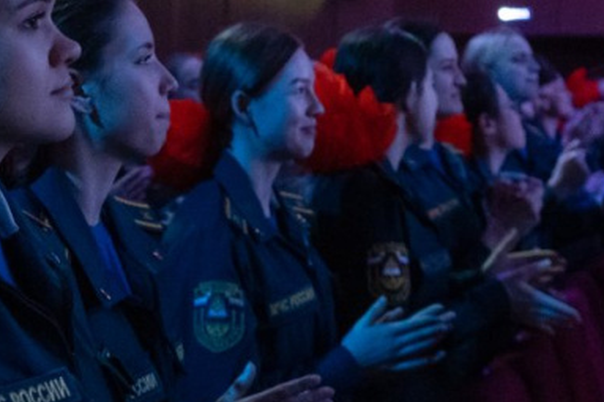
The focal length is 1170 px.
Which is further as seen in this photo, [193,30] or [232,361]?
[193,30]

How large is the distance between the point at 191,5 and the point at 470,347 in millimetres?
6129

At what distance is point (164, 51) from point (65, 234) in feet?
23.5

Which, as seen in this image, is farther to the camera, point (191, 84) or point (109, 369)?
point (191, 84)

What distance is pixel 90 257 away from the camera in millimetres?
1589

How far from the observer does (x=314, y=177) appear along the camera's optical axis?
9.45ft

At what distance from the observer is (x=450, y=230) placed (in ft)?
10.5

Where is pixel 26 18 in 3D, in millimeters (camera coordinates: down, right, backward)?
(-188, -284, -1192)

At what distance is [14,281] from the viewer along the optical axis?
1.25m

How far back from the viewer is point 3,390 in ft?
3.50

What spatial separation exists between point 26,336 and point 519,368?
4.62 feet

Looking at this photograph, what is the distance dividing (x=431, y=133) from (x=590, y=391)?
810 mm

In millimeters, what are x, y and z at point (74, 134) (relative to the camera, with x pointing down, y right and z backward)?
(-98, -337, -1726)

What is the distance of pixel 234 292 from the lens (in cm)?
215

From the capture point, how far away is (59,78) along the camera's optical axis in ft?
3.97

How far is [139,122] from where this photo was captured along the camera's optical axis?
1.74 metres

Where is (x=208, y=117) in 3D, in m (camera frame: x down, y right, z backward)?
(-0.18, -0.20, -2.45)

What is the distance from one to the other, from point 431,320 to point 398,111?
87 centimetres

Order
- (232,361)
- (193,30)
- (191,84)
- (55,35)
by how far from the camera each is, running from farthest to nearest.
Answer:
(193,30), (191,84), (232,361), (55,35)

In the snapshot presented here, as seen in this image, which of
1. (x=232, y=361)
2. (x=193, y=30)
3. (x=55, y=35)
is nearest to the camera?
(x=55, y=35)

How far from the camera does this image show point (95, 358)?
1283 mm

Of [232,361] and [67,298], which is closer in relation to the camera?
[67,298]

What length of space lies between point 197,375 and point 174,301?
14 cm
